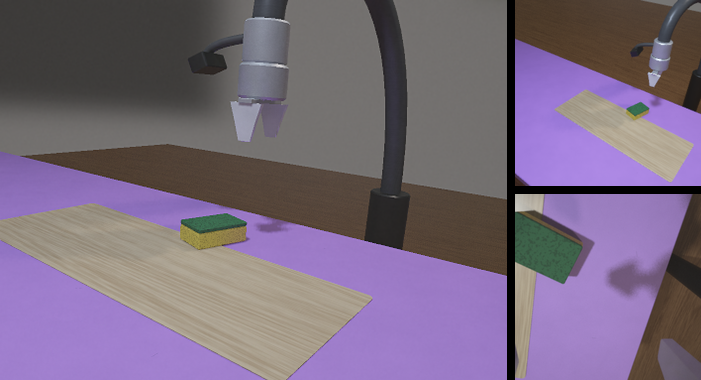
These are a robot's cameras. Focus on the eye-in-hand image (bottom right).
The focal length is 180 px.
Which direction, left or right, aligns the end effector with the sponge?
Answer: left
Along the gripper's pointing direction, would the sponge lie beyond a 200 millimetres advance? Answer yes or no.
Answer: no
